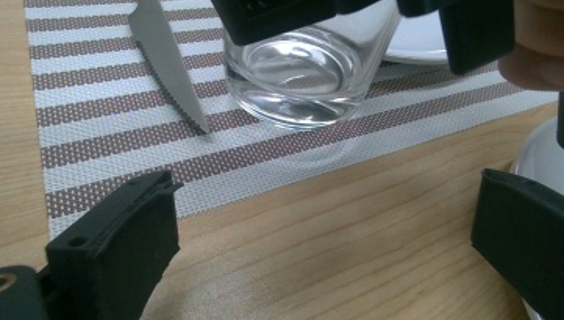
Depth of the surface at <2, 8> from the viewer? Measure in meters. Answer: Approximately 0.181 meters
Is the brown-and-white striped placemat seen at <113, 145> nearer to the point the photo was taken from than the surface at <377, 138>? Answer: Yes
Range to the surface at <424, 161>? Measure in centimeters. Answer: Approximately 16.9 centimeters
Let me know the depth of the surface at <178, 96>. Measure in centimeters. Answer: Approximately 16.0 centimeters
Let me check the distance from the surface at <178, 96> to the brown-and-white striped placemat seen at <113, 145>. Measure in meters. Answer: Approximately 0.037 meters
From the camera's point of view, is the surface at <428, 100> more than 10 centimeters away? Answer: Yes
